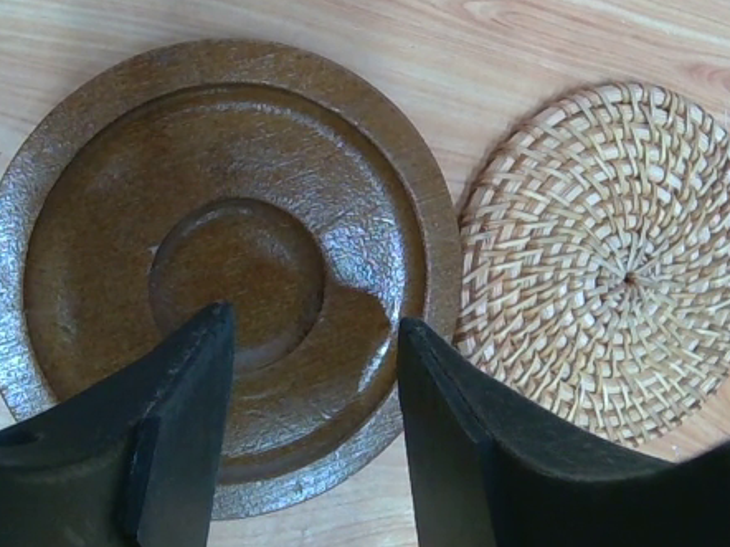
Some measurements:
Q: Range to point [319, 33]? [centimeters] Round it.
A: about 15 centimeters
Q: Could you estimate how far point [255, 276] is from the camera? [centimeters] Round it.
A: about 15 centimeters
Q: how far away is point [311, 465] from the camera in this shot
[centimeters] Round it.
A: about 16 centimeters
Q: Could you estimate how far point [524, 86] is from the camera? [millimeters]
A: about 172 millimeters
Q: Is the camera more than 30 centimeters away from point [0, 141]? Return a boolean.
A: false
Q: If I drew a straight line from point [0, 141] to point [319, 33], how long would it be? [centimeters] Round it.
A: about 8 centimeters
